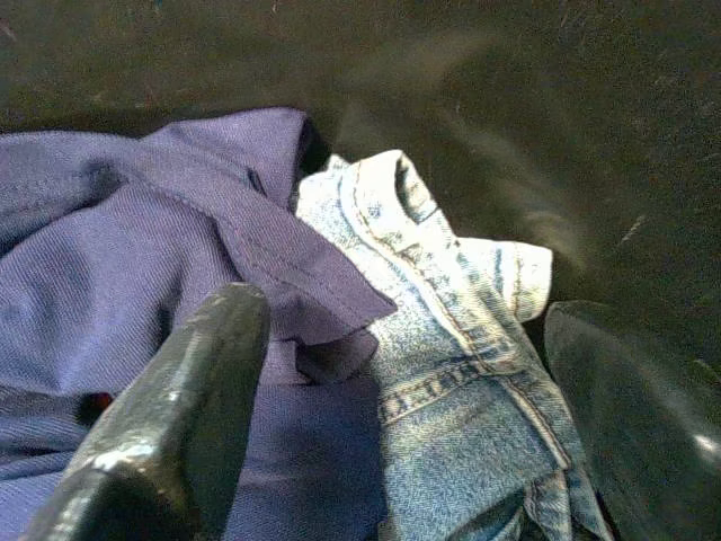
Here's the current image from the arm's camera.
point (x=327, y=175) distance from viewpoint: 5.7 in.
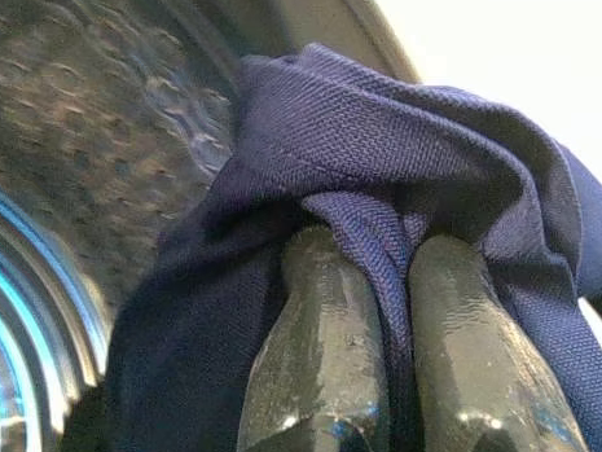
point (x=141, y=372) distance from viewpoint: 4.3 in.
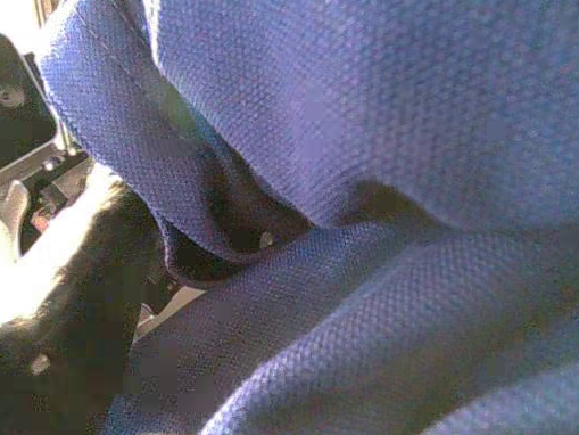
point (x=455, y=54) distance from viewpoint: 2.4 in.
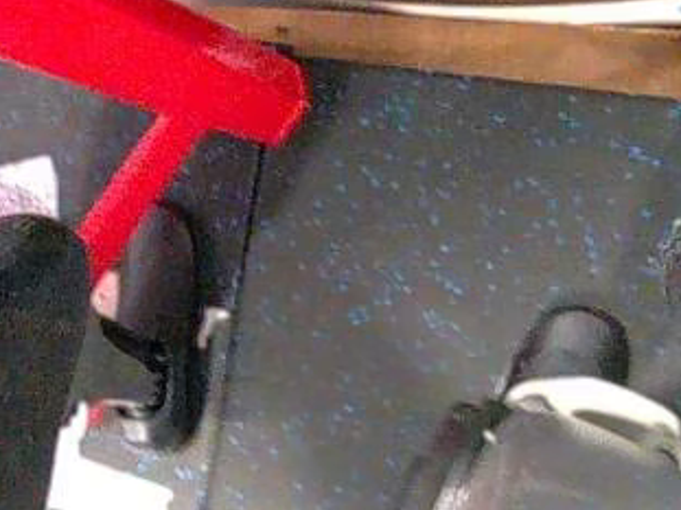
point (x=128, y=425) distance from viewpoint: 25.5 in.
